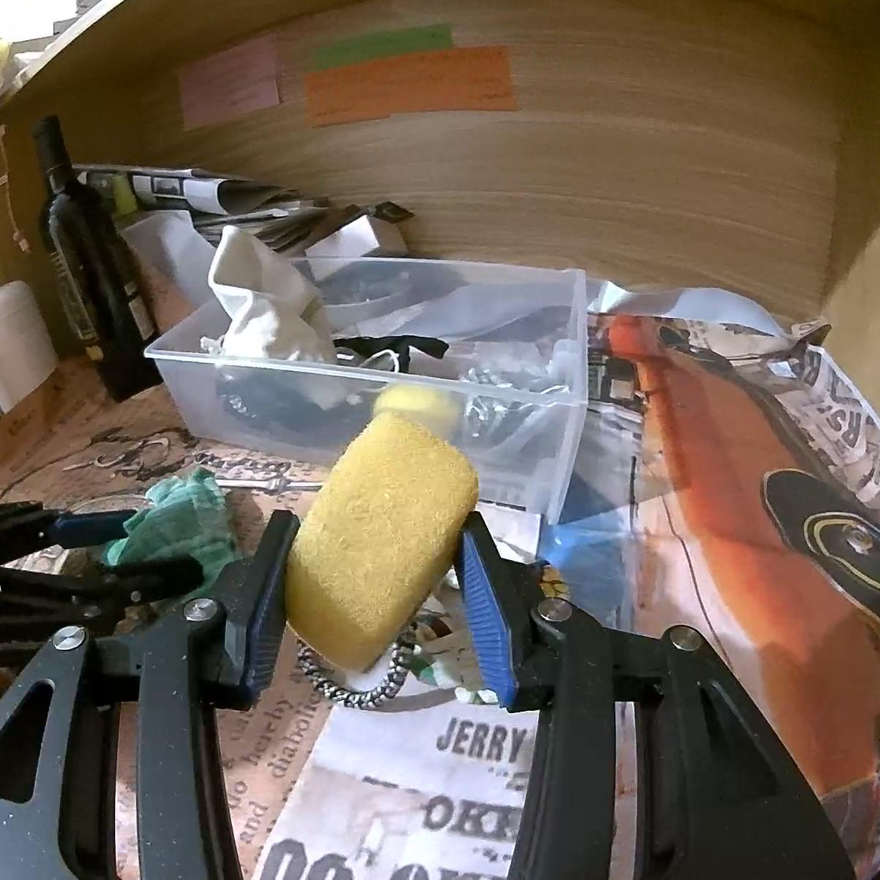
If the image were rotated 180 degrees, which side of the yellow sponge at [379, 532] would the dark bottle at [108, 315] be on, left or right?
right
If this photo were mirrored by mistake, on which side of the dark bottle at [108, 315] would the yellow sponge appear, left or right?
left
